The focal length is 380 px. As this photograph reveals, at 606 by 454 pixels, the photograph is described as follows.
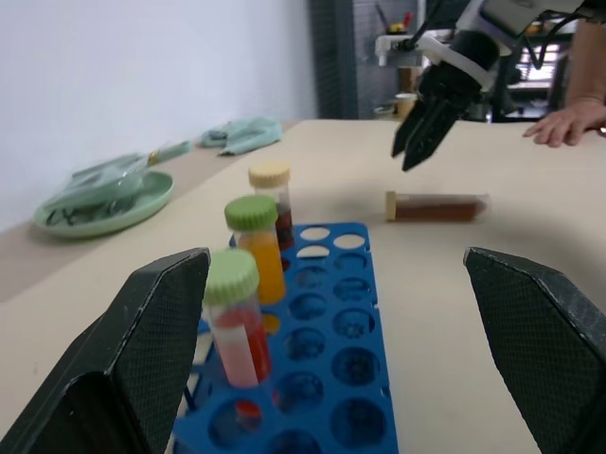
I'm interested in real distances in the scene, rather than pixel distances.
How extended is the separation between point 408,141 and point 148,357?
391mm

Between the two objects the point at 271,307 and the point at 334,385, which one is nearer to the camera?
the point at 334,385

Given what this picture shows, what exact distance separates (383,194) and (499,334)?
0.422 m

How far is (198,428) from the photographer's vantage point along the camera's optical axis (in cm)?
18.1

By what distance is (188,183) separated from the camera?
25.48 inches

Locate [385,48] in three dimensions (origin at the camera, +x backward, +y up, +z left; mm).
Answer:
(-438, 213, -96)

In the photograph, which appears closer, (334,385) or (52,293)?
(334,385)

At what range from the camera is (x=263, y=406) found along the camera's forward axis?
0.623ft

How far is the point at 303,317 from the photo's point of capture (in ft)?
0.854

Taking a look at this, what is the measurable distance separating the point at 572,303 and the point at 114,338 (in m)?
0.079

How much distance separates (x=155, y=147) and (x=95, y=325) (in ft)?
2.636

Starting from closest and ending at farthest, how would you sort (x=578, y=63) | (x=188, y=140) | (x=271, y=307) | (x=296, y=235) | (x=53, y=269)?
(x=271, y=307) < (x=296, y=235) < (x=53, y=269) < (x=578, y=63) < (x=188, y=140)

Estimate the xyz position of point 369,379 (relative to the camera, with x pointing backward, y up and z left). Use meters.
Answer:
(-0.202, -0.082, -0.035)

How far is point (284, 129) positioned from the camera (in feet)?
2.944

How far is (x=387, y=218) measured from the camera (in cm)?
43.6

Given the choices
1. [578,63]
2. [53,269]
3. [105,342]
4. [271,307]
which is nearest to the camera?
[105,342]

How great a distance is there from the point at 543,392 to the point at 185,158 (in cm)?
79.5

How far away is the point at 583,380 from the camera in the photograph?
0.199 ft

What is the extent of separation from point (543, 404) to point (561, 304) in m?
0.020

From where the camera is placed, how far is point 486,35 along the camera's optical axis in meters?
0.345

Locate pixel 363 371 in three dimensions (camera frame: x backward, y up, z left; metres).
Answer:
(-0.212, -0.081, -0.033)

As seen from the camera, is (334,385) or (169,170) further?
(169,170)

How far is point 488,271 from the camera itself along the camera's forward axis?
8.8 cm
